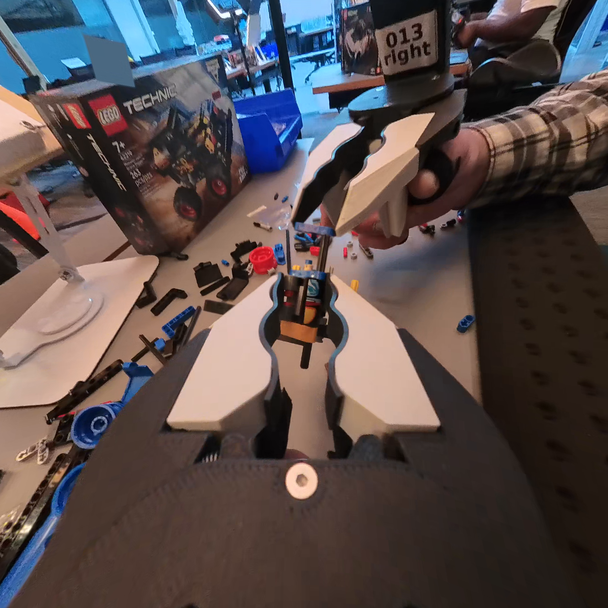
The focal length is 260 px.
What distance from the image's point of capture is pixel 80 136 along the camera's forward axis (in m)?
0.267

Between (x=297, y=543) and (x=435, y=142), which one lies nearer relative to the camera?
(x=297, y=543)

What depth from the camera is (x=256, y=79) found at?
2770 millimetres

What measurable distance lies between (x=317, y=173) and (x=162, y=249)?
12.11 inches

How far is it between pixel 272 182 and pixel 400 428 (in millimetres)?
523

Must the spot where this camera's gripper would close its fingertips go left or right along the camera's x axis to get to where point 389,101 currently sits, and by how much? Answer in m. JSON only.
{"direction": "right", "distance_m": 0.060}

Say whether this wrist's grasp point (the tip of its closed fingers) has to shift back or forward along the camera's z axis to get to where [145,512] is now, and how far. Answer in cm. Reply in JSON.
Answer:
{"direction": "back", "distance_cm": 10.7}

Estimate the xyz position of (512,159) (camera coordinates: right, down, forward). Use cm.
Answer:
(18.1, -12.5, 22.1)

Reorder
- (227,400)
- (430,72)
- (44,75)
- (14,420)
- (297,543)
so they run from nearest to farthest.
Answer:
(297,543) → (227,400) → (430,72) → (14,420) → (44,75)

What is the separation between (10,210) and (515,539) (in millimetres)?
3290

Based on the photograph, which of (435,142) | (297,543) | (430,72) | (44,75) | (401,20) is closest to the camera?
(297,543)

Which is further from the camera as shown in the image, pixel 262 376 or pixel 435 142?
pixel 435 142

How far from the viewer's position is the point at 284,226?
1.255 ft

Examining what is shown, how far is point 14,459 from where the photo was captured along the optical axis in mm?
211

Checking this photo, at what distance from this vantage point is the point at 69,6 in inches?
174.11

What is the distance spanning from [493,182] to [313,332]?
22.8cm

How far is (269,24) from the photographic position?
3617 millimetres

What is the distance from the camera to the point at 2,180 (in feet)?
0.780

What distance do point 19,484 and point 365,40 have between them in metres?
1.933

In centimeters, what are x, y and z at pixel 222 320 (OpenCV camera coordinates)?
(-3.1, 0.6, 9.8)

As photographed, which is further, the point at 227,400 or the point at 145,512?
the point at 227,400

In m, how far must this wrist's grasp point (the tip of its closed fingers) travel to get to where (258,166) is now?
0.479

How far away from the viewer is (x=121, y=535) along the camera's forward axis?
4.2cm

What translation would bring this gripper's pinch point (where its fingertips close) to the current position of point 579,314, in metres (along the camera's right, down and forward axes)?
(0.200, 0.023, 0.033)

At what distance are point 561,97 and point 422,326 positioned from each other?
0.248 meters

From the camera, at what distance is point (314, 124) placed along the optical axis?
104.07 inches

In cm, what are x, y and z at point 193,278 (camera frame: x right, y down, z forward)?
(-14.5, -3.3, 33.7)
